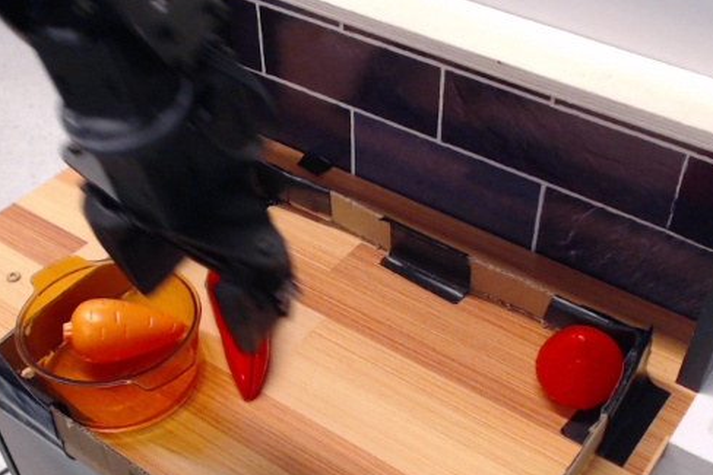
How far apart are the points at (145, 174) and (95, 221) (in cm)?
6.2
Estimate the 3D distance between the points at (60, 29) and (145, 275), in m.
0.14
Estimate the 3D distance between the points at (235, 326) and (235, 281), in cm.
2.6
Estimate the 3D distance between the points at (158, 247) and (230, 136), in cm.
7.8
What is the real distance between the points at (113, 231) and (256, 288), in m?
0.07
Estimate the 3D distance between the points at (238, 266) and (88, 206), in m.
0.07
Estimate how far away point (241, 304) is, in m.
0.30
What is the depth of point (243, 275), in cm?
30.0
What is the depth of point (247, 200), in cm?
29.8
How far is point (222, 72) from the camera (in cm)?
27.4
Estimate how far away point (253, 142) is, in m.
0.30
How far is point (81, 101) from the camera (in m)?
0.25
